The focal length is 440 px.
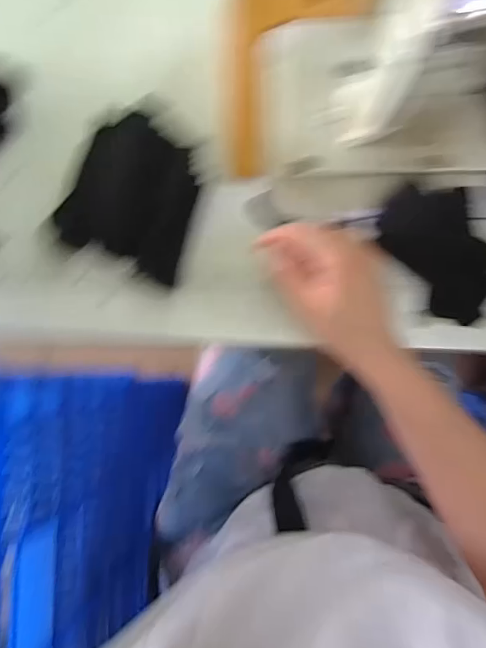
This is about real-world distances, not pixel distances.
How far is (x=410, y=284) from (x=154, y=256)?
22.9 cm

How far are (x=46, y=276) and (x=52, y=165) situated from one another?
4.35 inches

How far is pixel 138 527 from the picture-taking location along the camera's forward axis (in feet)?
2.400

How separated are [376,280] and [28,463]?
0.378 m

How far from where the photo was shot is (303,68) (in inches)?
15.22

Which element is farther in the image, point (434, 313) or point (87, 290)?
point (87, 290)

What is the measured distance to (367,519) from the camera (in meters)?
0.453

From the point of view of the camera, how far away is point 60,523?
513mm

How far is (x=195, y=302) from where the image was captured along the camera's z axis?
1.360 feet

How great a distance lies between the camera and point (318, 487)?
46.9 cm

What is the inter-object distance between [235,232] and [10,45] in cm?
30.9

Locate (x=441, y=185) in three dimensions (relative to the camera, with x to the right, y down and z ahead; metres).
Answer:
(0.172, -0.120, 0.384)

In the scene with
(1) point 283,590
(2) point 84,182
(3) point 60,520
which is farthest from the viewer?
(3) point 60,520

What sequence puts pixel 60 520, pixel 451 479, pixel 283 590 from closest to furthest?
pixel 283 590, pixel 451 479, pixel 60 520

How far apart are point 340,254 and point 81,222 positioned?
9.52 inches

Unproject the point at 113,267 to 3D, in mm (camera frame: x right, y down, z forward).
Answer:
(-122, -54, 416)

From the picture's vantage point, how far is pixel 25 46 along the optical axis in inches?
17.58

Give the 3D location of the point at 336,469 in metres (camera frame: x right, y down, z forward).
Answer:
(0.104, 0.161, 0.495)

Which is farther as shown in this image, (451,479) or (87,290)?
(87,290)

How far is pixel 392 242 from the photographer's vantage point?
0.390 meters

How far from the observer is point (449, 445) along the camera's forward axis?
365 mm

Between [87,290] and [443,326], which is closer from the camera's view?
[443,326]

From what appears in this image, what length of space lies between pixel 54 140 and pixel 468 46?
0.369 meters
